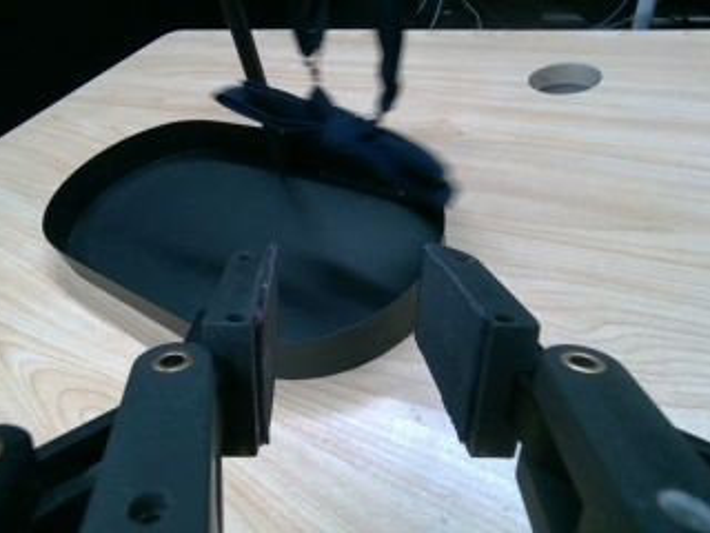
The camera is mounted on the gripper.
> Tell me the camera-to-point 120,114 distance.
about 0.49 m
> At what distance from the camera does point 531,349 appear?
about 0.08 m
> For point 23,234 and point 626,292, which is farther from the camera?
point 23,234
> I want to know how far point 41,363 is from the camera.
about 0.26 m
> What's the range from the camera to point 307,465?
about 0.20 m
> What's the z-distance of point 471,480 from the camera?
about 0.19 m
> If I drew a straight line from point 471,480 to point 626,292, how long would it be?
about 0.12 m
